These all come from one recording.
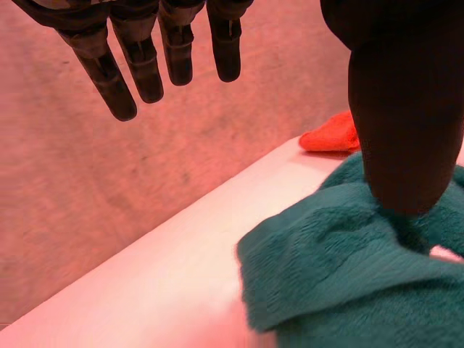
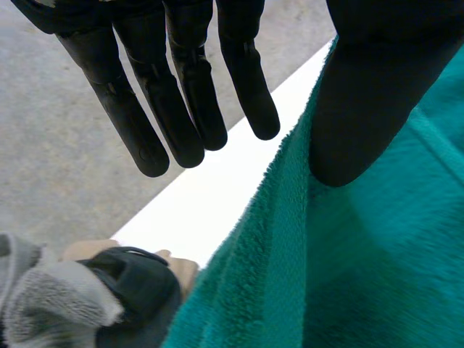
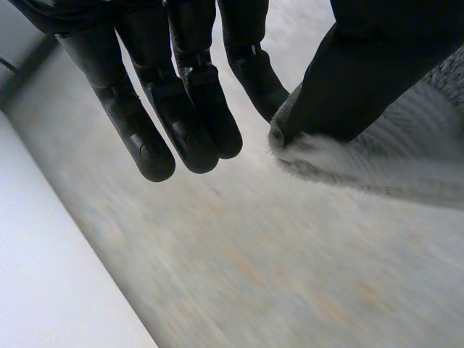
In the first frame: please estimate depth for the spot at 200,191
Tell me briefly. 0.799 m, roughly.
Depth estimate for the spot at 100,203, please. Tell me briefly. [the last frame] About 0.740 m from the camera.
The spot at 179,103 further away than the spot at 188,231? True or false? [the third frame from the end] True.
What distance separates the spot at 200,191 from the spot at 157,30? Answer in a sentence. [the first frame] It's about 0.434 m.
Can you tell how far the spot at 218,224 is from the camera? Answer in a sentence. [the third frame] That's 0.581 m.
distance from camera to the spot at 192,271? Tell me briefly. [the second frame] About 0.312 m from the camera.
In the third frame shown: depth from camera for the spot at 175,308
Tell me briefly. Close to 0.554 m.
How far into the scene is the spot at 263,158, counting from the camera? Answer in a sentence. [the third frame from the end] It's about 0.914 m away.
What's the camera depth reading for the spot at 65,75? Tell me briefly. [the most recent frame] Looks like 1.067 m.
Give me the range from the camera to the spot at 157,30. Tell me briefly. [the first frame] Approximately 0.724 m.
